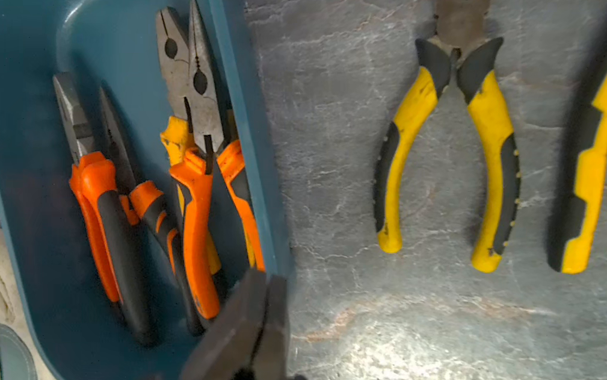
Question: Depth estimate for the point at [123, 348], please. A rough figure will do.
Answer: ~25 centimetres

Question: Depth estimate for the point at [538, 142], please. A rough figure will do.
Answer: ~21 centimetres

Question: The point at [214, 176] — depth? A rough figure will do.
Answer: ~24 centimetres

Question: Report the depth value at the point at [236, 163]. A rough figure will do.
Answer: ~20 centimetres

